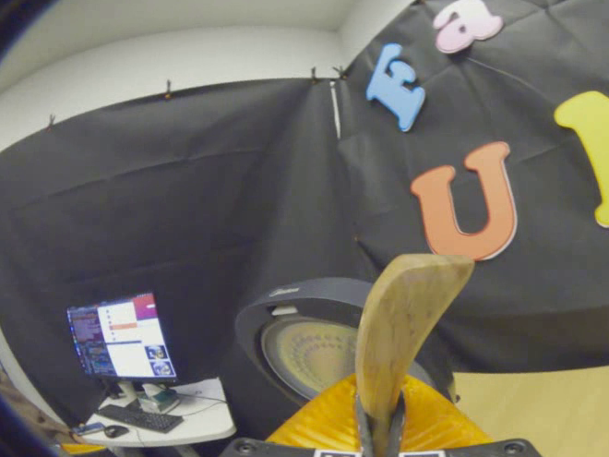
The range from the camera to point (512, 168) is 577 millimeters.
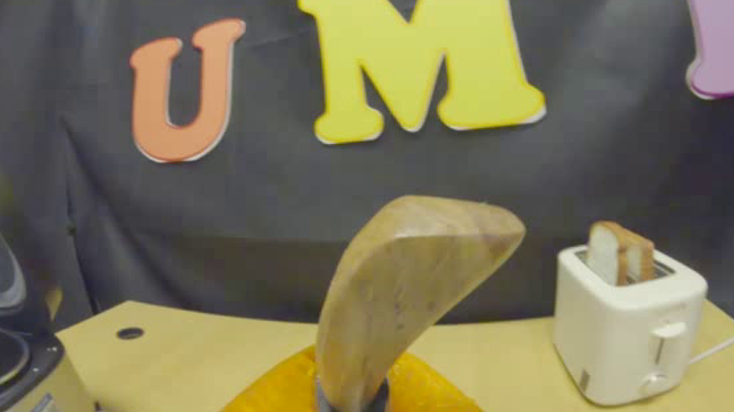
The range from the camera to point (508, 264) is 600 millimeters.
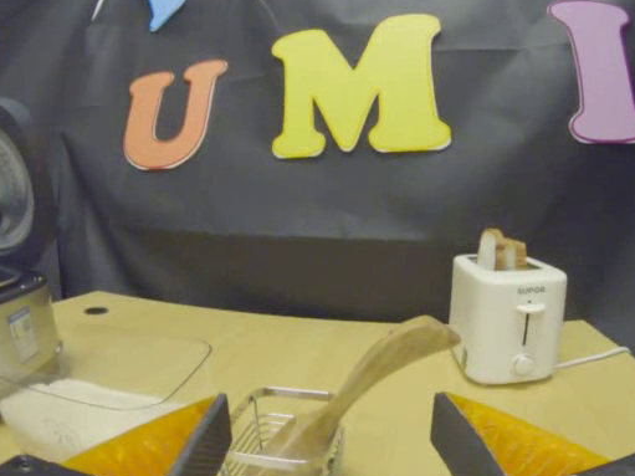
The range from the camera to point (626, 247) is 544 millimeters.
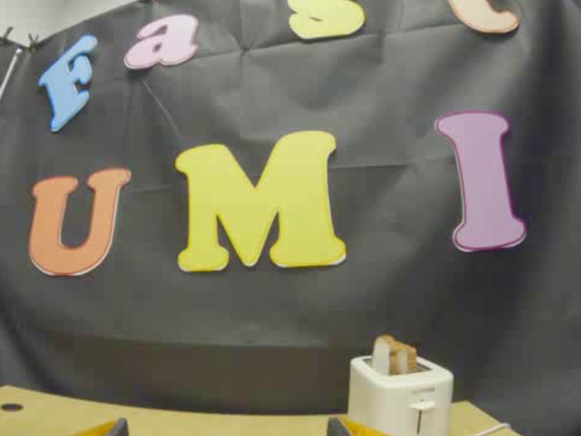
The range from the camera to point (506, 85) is 727 millimeters.
